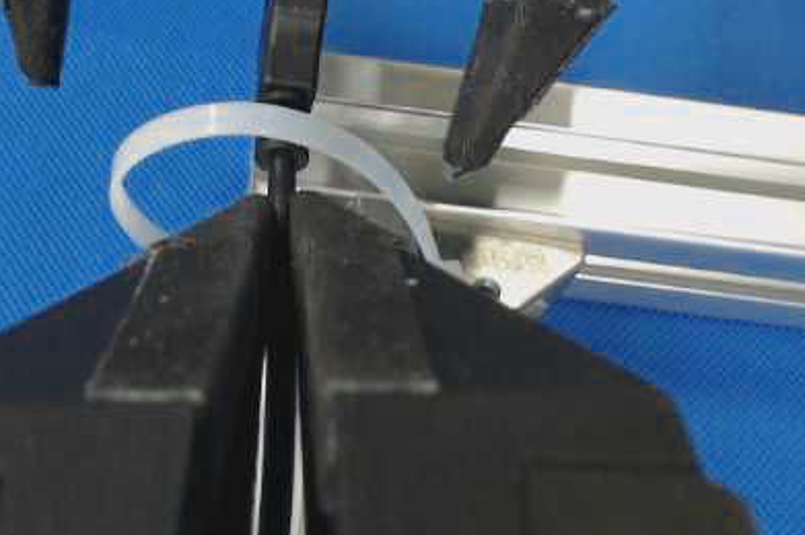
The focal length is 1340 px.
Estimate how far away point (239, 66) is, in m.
0.257
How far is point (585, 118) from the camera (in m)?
0.222
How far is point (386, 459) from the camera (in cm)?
8.4
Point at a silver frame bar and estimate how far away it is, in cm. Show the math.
Location: (698, 206)
Endpoints: (623, 304), (651, 96)
Size in pixels = sqrt((651 - 623)**2 + (304 - 96)**2) = 210 px
True size ~ 3.7 cm
Depth = focal length * true size / size in pixels = 1340 * 3.7 / 210 = 23.6 cm
